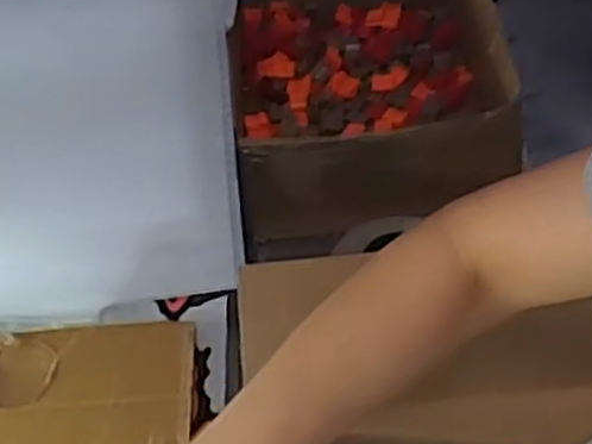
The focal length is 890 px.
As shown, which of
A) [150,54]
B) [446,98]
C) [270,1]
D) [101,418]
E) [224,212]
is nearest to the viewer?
[101,418]

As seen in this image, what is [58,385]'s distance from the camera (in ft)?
1.978

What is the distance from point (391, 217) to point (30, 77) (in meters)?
0.355

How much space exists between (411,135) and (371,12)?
406mm

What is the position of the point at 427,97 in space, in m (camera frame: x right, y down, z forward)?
(0.157, -0.149, 1.057)

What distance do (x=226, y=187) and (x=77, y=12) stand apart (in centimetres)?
26.6

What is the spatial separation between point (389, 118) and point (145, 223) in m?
0.420

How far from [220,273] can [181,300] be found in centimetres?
3.5

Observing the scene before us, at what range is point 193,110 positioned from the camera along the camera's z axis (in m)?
0.777

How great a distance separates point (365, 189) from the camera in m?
0.838

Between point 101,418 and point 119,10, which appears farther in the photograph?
point 119,10

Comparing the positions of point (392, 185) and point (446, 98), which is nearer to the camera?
point (392, 185)

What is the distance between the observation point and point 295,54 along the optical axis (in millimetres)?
1121

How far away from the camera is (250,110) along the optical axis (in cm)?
105.0

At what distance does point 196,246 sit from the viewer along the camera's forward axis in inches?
26.42

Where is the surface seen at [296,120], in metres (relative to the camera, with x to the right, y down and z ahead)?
(0.001, -0.116, 1.021)

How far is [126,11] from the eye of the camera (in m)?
0.859

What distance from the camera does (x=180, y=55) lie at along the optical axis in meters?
0.831

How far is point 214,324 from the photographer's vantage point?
2.156 ft

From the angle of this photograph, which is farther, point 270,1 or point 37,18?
point 270,1

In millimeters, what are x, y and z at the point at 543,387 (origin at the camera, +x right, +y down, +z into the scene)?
(159, 106, 572)

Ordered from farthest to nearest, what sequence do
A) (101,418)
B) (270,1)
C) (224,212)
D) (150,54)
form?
(270,1), (150,54), (224,212), (101,418)

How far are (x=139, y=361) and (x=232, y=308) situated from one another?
8.1 cm
